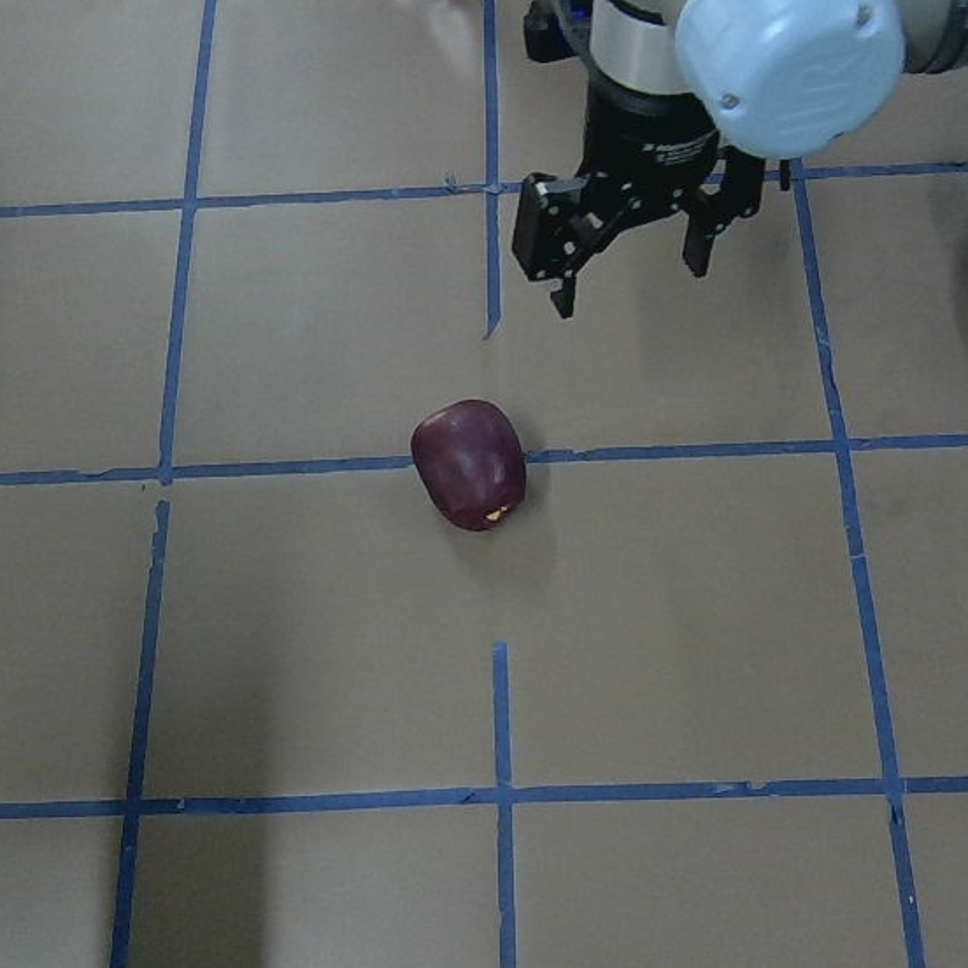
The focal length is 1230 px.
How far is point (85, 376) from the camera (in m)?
0.938
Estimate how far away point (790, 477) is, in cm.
86.7
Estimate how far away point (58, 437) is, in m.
0.908
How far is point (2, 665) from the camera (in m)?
0.838
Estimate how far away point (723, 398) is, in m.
0.897
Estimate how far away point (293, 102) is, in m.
1.035
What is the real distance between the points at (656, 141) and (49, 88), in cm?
64.0
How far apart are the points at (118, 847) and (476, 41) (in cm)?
69.9
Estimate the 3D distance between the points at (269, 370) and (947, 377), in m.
0.501
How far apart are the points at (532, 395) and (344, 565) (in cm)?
18.6
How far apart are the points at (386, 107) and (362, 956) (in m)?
0.664
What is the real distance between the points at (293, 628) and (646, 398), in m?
0.303
